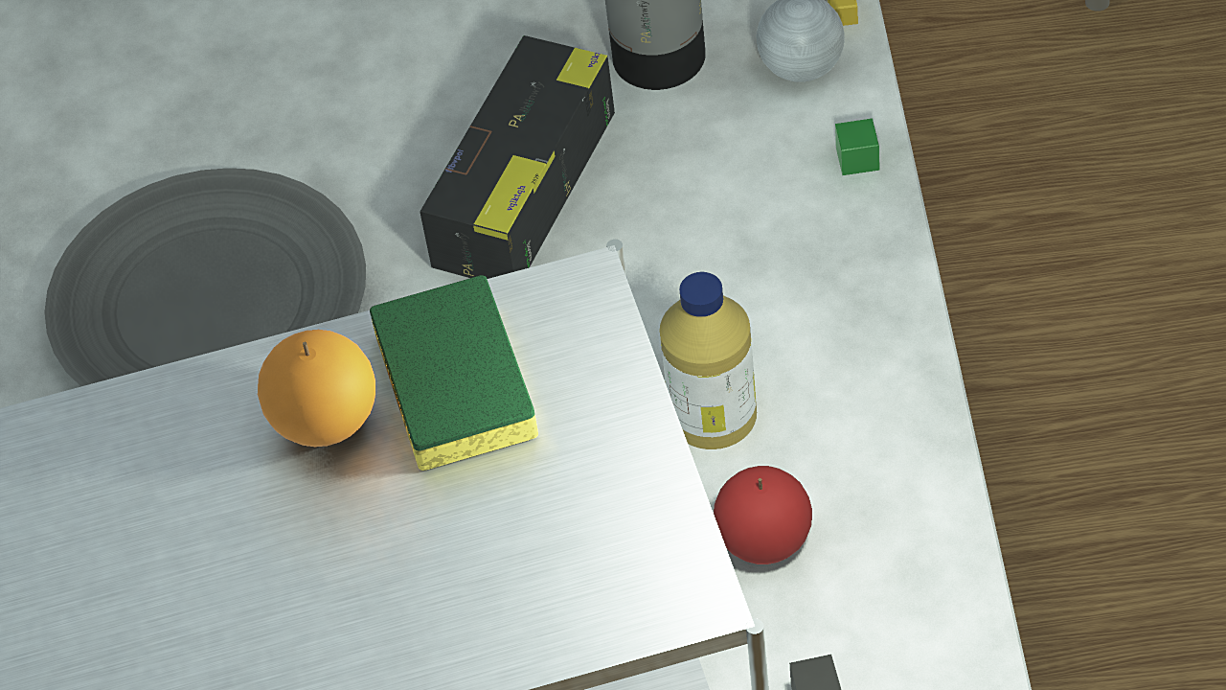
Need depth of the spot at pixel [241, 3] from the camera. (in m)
~2.45 metres
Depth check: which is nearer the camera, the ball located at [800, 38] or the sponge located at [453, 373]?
the sponge
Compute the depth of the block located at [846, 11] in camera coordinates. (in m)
~2.36 metres
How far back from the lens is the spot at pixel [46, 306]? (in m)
~2.24 metres
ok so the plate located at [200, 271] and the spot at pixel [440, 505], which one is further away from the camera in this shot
the plate located at [200, 271]
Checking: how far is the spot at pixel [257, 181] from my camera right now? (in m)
~2.30 metres
